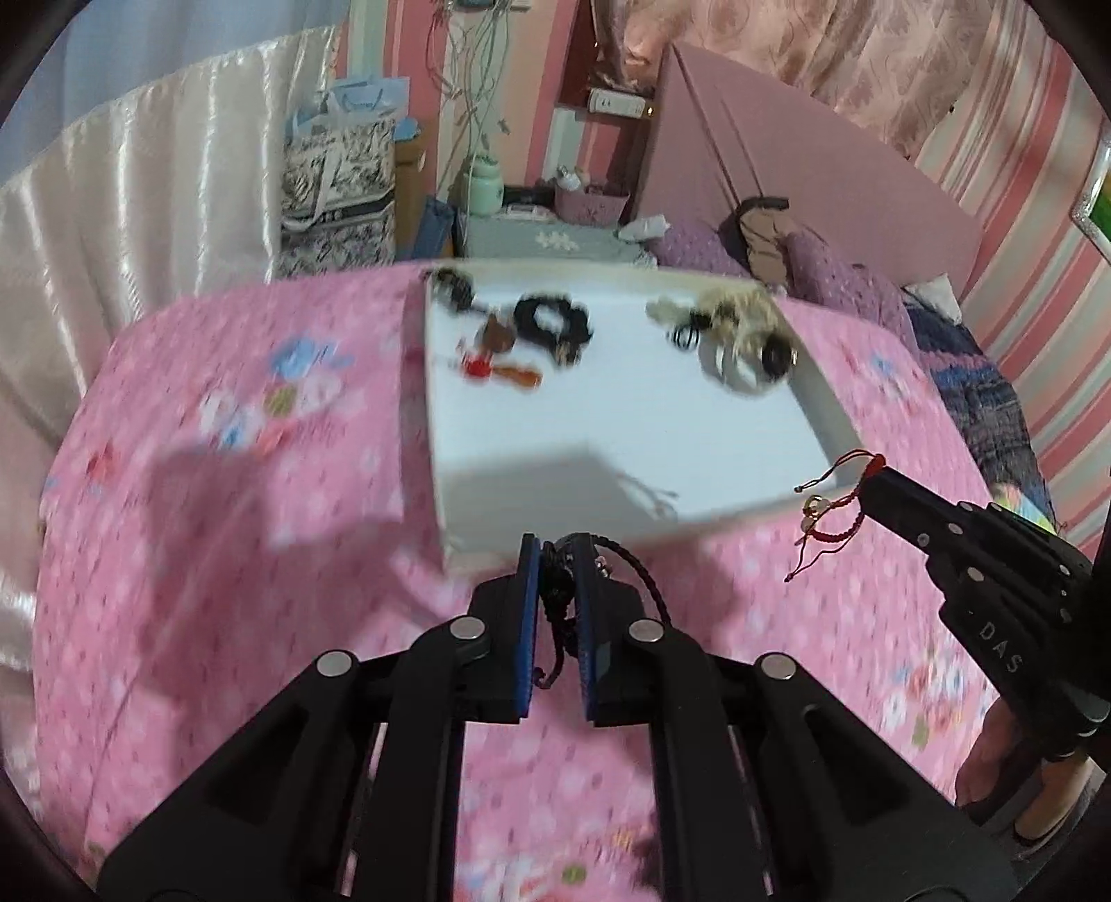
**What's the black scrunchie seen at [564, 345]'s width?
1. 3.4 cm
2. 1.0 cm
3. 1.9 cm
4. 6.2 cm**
4.

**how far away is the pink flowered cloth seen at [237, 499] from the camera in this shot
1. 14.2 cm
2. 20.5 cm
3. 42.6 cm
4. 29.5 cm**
2.

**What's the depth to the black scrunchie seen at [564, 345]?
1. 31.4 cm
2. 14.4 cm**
1.

